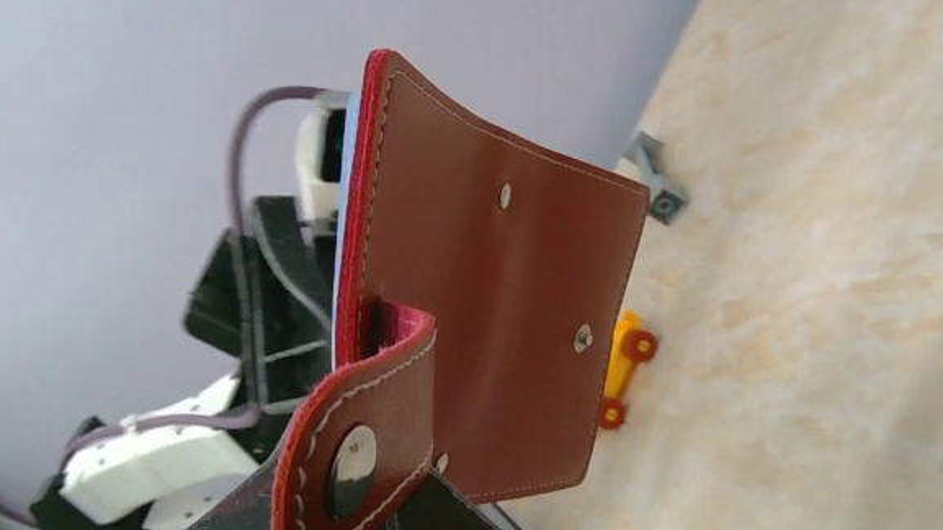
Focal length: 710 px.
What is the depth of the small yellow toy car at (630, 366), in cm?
62.2
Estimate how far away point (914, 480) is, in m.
0.349
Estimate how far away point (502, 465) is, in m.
0.179
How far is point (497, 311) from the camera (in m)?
0.168
